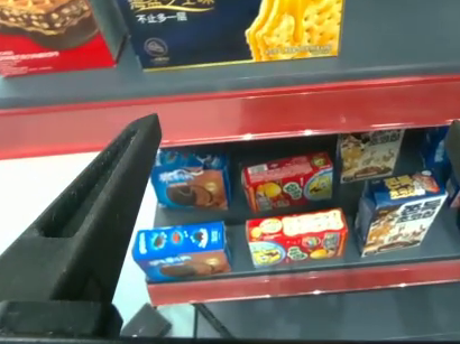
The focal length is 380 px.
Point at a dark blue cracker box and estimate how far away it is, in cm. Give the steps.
Position in the image: (230, 1)
Edge pixels: (119, 7), (341, 7)
Span in the image = 341 - 119 = 222 px
Physical span ≈ 15.6 cm
Distance = focal length * physical span / span in the image = 380 * 15.6 / 222 = 26.7 cm
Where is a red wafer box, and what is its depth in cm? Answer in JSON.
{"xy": [26, 1], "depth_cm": 26.3}
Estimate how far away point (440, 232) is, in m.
0.646
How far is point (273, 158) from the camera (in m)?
0.658
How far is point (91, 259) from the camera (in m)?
0.080
